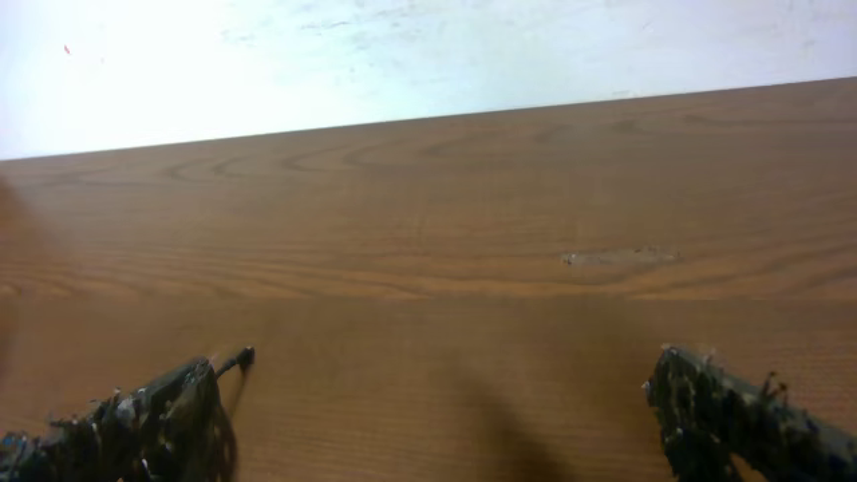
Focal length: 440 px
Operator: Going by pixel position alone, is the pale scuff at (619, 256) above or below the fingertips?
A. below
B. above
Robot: B
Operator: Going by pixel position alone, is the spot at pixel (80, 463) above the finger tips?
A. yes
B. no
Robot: B
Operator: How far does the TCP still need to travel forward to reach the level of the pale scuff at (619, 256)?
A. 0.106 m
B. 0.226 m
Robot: B
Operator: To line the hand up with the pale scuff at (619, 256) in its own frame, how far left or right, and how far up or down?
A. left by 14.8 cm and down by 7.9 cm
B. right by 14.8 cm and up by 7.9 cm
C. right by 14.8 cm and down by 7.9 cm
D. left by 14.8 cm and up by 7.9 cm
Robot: C
